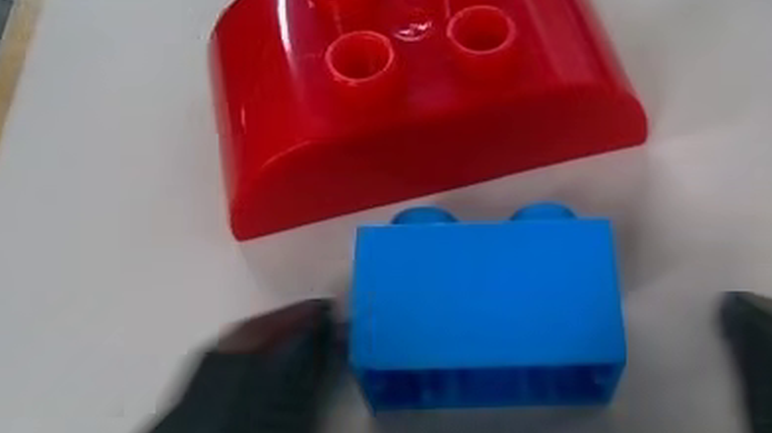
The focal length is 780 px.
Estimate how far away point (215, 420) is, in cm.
7.3
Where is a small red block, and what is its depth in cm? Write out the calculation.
Pixel: (444, 63)
Edges: (216, 113), (597, 21)
Size in pixels = √((597 - 216)² + (113 - 21)²) = 392 px
Actual size ≈ 5.6 cm
Distance = focal length · actual size / size in pixels = 780 · 5.6 / 392 = 11.1 cm
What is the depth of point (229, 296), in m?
0.109
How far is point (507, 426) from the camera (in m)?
0.100
